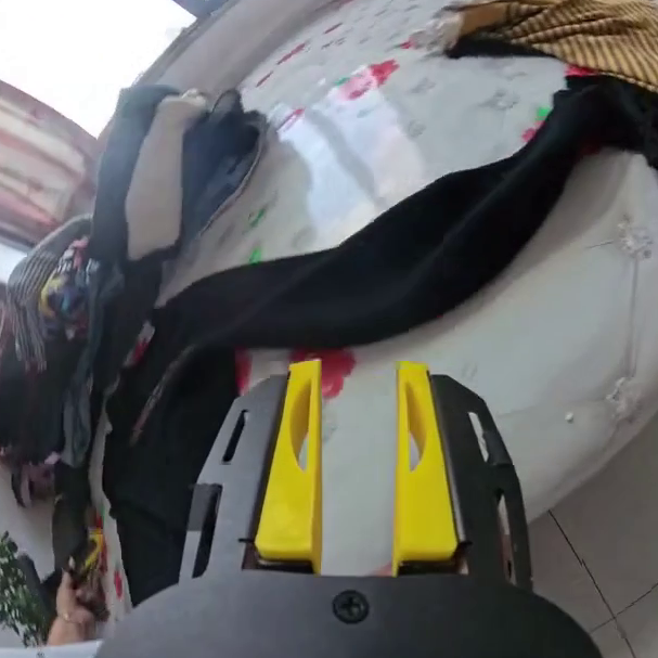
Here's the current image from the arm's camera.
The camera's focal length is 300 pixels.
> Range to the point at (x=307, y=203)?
45 cm.
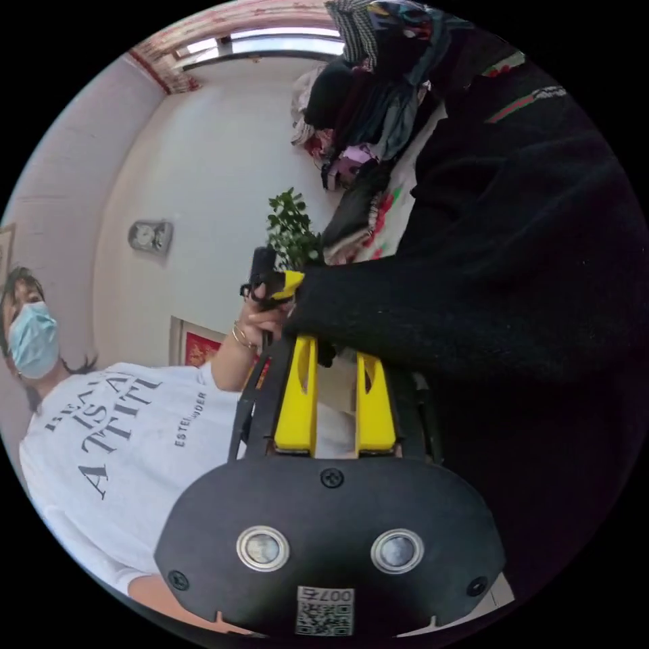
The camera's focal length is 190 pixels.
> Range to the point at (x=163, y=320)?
152 cm.
